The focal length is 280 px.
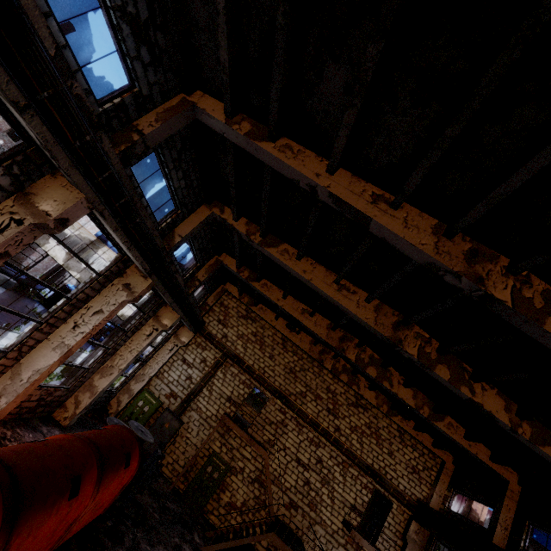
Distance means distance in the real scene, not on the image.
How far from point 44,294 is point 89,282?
93.2ft

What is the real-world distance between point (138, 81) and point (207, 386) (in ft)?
51.1

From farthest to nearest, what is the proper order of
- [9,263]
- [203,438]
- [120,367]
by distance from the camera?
[203,438], [120,367], [9,263]

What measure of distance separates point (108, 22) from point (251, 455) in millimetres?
18422

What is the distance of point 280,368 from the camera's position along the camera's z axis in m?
17.8

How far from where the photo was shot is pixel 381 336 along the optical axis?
9.95m

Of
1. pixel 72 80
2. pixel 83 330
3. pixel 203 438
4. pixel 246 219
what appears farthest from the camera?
pixel 203 438

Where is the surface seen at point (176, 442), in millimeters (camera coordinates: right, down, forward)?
(-5634, 9488, 15609)

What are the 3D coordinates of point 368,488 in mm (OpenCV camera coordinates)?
(5239, 12061, 15594)

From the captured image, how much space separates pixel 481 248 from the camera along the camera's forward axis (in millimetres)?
6141

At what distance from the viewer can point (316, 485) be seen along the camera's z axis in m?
15.4

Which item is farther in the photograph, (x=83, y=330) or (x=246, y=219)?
(x=246, y=219)

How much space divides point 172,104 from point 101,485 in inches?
399

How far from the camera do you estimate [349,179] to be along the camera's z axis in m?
6.61

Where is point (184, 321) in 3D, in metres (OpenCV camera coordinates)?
(-4.92, 2.49, 14.91)

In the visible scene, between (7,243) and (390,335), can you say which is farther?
(390,335)

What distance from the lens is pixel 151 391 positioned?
651 inches

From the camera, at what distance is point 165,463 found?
15172 mm

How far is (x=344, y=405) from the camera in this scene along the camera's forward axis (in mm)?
17266

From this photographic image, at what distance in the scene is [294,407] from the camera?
55.3 ft

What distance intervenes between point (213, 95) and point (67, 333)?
8434mm

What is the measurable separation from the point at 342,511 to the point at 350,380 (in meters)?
6.83

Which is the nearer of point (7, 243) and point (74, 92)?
point (74, 92)
